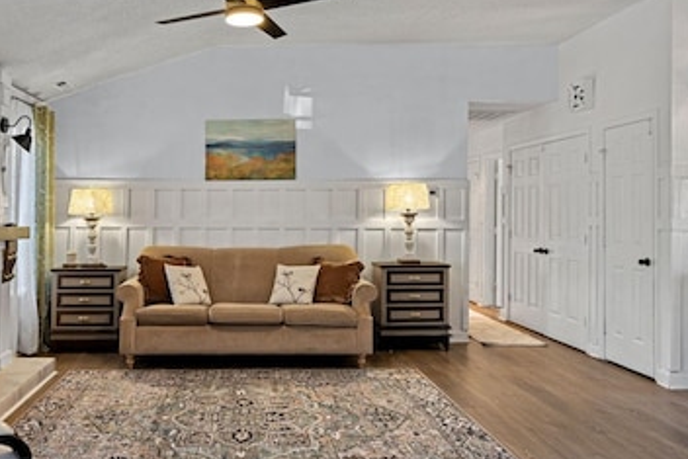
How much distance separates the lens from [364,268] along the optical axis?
19.5 feet

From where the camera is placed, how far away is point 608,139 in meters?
5.67

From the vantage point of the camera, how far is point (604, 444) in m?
3.52

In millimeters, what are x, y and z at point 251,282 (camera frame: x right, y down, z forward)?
(-894, 500, 5694)

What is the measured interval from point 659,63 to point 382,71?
7.98ft

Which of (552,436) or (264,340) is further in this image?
(264,340)

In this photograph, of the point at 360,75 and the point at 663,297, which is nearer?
the point at 663,297

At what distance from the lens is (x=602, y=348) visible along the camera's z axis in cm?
569

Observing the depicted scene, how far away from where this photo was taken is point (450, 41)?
6290 millimetres

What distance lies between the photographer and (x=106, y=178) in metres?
5.95

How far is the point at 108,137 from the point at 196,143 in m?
0.90

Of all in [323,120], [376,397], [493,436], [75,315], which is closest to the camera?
[493,436]

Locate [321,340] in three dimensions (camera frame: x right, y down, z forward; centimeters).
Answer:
(-20, 92, 506)

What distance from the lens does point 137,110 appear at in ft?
19.6

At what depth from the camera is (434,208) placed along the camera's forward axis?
20.9ft

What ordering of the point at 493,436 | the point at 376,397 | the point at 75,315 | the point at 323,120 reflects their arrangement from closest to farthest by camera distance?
the point at 493,436 → the point at 376,397 → the point at 75,315 → the point at 323,120

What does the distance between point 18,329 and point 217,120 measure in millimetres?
2760

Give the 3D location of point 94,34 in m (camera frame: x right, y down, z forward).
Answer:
(-1.92, -1.50, 4.47)

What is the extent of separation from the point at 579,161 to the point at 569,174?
0.21 m

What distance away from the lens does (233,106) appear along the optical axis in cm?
613

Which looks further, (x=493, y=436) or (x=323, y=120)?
(x=323, y=120)

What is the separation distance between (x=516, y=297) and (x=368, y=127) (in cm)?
279

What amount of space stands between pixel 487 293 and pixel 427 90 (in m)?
3.50
